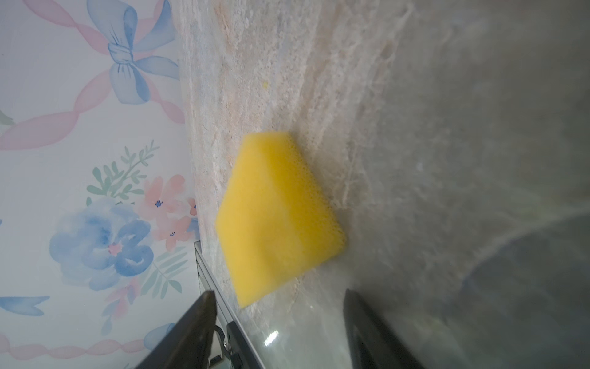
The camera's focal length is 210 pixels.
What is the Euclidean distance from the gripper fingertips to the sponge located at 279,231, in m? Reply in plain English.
Right now, the sponge located at 279,231 is 0.030 m from the gripper tips.
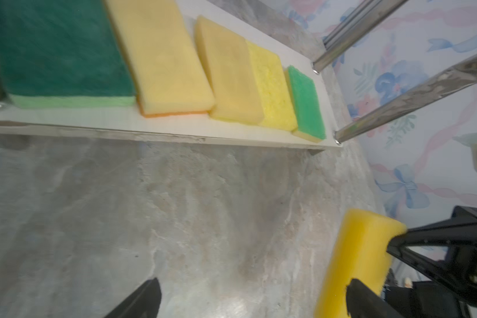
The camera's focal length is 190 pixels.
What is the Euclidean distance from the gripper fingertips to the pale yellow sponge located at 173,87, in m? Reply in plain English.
Right now, the pale yellow sponge located at 173,87 is 0.172 m from the gripper tips.
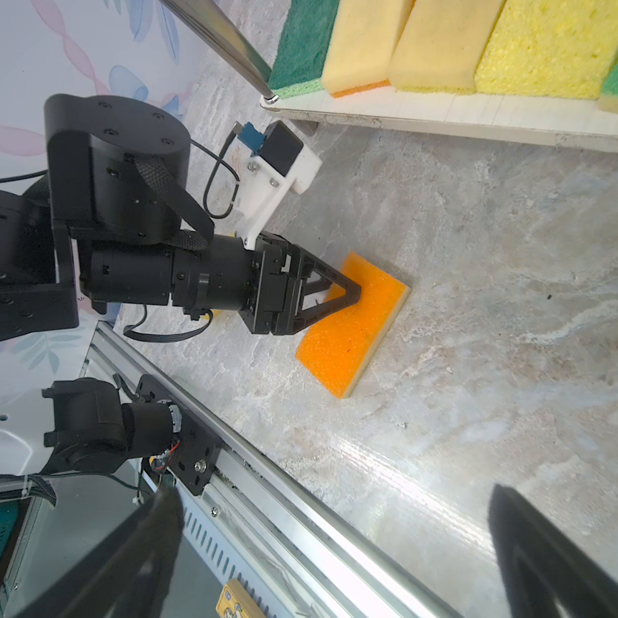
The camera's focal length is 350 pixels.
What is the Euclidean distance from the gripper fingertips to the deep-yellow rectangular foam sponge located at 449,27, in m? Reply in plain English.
Right now, the deep-yellow rectangular foam sponge located at 449,27 is 0.294 m from the gripper tips.
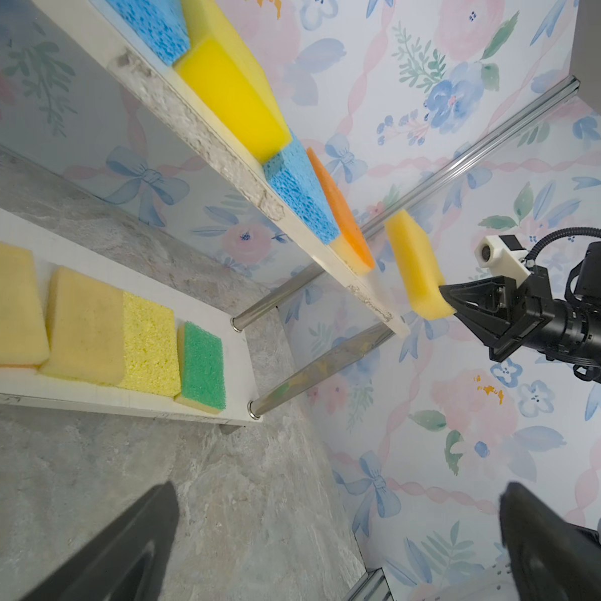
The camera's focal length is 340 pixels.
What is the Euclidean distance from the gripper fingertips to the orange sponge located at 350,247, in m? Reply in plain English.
Right now, the orange sponge located at 350,247 is 0.232 m from the gripper tips.
